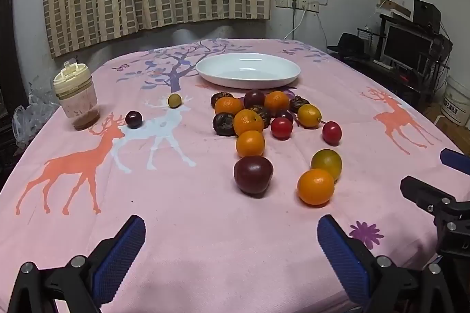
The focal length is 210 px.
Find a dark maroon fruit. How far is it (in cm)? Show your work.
Pixel: (253, 172)
Edges: (233, 175), (272, 175)
Size in pixels = 272 - 233 = 39 px
Physical size ~ 3.9 cm
Depth = focal length * physical size / size in pixels = 210 * 3.9 / 39 = 21.0 cm
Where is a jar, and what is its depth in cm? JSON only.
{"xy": [72, 84], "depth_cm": 28.3}
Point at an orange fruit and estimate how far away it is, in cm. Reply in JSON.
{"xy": [316, 183], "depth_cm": 19.1}
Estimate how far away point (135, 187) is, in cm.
23.2
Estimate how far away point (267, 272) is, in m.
0.150
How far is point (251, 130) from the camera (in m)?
0.278
